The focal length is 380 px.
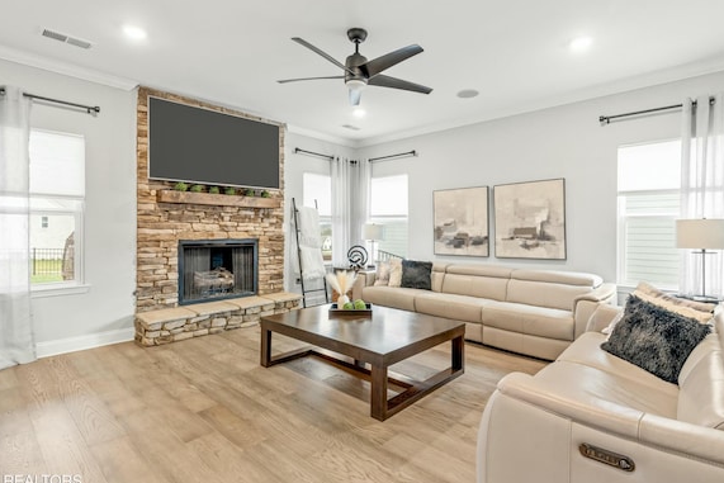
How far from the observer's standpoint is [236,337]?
14.4ft

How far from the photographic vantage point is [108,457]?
214 centimetres

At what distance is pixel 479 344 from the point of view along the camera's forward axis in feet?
13.6

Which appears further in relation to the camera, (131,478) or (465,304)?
(465,304)

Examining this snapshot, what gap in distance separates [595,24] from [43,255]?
543 centimetres

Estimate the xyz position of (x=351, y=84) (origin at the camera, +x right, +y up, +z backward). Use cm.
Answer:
(-8, 126, -304)

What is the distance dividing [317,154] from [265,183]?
1.25 metres

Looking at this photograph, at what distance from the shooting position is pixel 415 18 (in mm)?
2902

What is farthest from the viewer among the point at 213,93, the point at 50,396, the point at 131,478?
the point at 213,93

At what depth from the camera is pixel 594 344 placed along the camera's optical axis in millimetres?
2562

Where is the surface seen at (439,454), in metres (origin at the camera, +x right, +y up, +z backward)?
(0.43, -1.18, -2.13)

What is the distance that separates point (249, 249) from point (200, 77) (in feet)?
7.46

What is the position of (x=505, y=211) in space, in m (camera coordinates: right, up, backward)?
(1.91, 0.41, -5.05)

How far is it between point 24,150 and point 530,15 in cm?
452

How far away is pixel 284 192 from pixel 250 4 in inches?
129

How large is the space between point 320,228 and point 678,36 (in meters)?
4.89

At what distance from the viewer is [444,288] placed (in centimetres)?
510

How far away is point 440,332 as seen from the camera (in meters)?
2.98

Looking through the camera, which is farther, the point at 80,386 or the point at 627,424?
the point at 80,386

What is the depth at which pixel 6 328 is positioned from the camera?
357 cm

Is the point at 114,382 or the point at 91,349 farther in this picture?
the point at 91,349

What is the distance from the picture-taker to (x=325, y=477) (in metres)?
1.96

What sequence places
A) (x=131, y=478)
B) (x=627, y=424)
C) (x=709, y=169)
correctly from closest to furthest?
(x=627, y=424) < (x=131, y=478) < (x=709, y=169)
